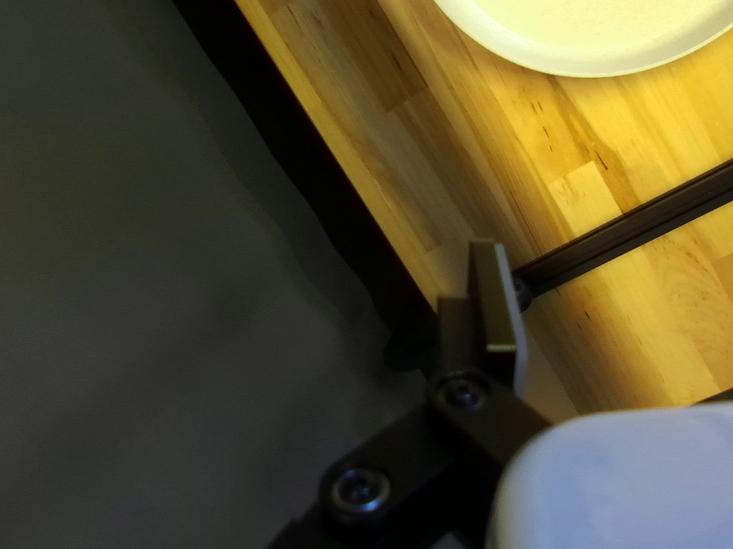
What depth would a depth sensor at the camera report for the point at (339, 349)? Give it in millimeters. A rough figure will do. Digits only.
569
depth from camera for the point at (34, 35)
Give it in millimeters. A rough figure will do. Digits only.
449
Is it the point at (565, 87) or the point at (347, 513) that's farther from the camera?
point at (565, 87)
What is the depth value of the point at (94, 36)? Give it in millimeters. A rough figure will do. Digits only.
501
From the point at (565, 87), how far is the point at (339, 349)? Give it in millimeters. A rough figure will do. Digits only.
279
What distance is the point at (191, 206) from the camera at? Give it in millimeters. A rough figure will do. Digits only.
501
